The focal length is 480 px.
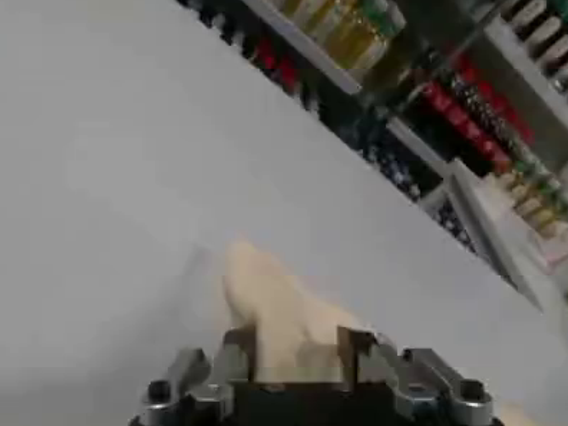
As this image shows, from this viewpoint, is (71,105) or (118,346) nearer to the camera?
(118,346)

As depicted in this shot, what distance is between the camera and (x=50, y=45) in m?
0.300

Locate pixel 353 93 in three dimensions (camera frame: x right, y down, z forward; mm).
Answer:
(191, -329, 1326)

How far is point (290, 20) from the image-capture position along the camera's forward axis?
48.50 inches

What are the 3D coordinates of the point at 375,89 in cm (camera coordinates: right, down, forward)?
(24.1, -32.8, 127.6)

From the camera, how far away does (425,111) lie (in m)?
1.423

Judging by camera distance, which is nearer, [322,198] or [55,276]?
[55,276]

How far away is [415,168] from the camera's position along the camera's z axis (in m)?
1.620

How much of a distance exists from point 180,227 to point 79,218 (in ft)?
0.202

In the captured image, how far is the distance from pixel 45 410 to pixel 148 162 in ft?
0.548

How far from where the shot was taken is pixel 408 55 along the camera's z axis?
1233 mm

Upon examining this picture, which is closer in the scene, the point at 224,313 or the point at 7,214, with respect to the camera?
the point at 7,214

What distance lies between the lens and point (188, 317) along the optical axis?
0.231 m

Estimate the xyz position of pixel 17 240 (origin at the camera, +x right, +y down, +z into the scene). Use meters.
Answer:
(-0.110, 0.011, 0.192)

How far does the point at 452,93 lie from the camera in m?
1.375

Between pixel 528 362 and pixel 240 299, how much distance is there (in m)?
0.460

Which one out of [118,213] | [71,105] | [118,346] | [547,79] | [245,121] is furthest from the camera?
[547,79]

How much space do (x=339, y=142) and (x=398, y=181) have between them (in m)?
0.957

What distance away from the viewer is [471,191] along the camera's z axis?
115.4 cm

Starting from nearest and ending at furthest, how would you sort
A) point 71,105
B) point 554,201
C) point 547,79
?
point 71,105, point 547,79, point 554,201

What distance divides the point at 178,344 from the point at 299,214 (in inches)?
7.67

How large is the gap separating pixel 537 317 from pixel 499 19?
2.740 feet

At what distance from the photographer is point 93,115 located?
28.5 cm
